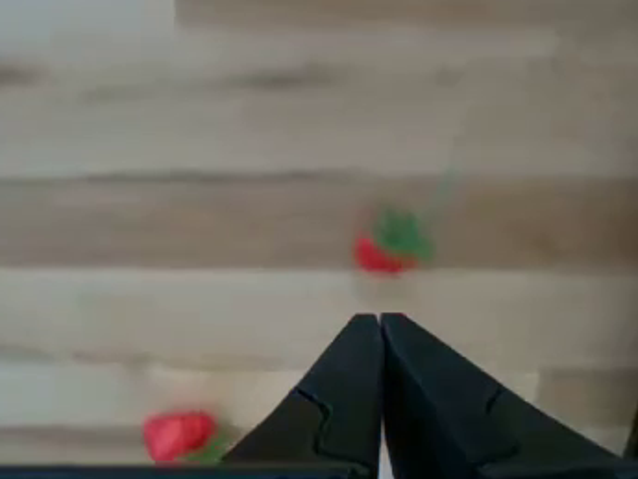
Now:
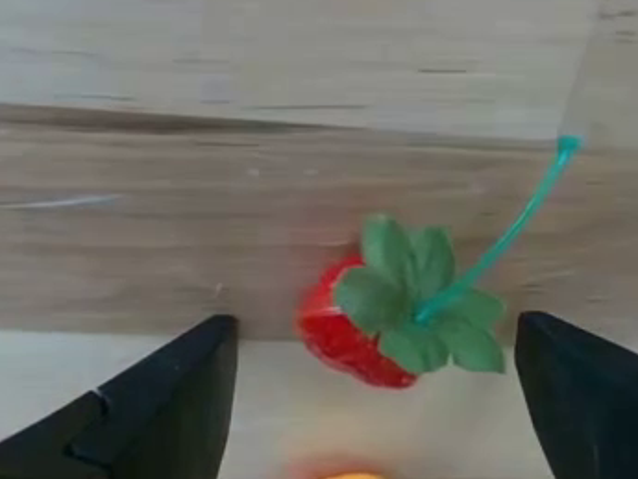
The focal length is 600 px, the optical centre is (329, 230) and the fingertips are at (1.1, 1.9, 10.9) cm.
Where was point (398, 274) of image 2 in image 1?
[392, 229]
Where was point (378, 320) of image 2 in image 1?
[385, 242]
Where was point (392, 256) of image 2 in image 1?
[390, 222]
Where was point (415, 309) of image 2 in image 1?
[401, 241]
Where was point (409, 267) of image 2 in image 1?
[397, 226]
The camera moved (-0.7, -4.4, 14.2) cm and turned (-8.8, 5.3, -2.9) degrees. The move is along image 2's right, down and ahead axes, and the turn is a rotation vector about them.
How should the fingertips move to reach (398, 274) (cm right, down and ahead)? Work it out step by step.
In image 1: (392, 229)
Lens distortion: small
Corrected for the turn = (392, 229) rotated by (8.8, -5.3, 2.9) degrees = (339, 138)
Parallax in y = 138 - 274 = -136 px
Pixels from centre = 138 - 230 = -92 px
Depth = (focal length * move down - pixels from centre * move ahead) / parallax = (600 * (-4.4) - (-92) * 14.2) / (-136) = (-2640 - (-1306.4)) / (-136) = -1333.6 / (-136) = 9.8 cm
Right of the camera = (x - centre x) * depth / focal length = (398 - 329) * 9.8 / 600 = 1.1 cm
Down from the camera = (y - centre y) * depth / focal length = (274 - 230) * 9.8 / 600 = 0.7 cm
From the fingertips = (right, down, depth) - fingertips = (1.1, 0.7, 9.8) - (1.1, 1.9, 10.9) = (0.0, -1.2, -1.1) cm
Between the fingers? maybe
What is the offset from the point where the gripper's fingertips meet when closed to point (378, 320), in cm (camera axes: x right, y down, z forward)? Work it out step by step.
In image 1: (385, 242)
Lens distortion: small
Corrected for the turn = (385, 242) rotated by (8.8, -5.3, 2.9) degrees = (331, 151)
Parallax in y = 151 - 320 = -169 px
Pixels from centre = 151 - 230 = -79 px
Depth = (focal length * move down - pixels from centre * move ahead) / parallax = (600 * (-4.4) - (-79) * 14.2) / (-169) = (-2640 - (-1121.8)) / (-169) = -1518.2 / (-169) = 9.0 cm
Right of the camera = (x - centre x) * depth / focal length = (378 - 329) * 9.0 / 600 = 0.7 cm
Down from the camera = (y - centre y) * depth / focal length = (320 - 230) * 9.0 / 600 = 1.4 cm
From the fingertips = (right, down, depth) - fingertips = (0.7, 1.4, 9.0) - (1.1, 1.9, 10.9) = (-0.4, -0.5, -1.9) cm
Between the fingers? maybe
